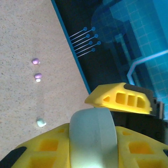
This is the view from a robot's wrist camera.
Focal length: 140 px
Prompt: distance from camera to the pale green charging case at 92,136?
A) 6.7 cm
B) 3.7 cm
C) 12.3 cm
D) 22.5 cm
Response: A

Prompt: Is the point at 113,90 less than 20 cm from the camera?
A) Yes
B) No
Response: A

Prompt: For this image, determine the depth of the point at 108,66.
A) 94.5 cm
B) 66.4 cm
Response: B

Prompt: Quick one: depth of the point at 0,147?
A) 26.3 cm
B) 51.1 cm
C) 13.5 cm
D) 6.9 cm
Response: A

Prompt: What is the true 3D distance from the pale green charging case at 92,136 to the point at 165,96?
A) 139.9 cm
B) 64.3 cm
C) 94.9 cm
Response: B

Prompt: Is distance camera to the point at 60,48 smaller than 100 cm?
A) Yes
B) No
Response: A

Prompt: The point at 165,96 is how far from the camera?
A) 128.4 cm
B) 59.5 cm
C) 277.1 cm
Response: B

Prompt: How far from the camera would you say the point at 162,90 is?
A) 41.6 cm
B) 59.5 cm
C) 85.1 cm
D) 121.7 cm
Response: B

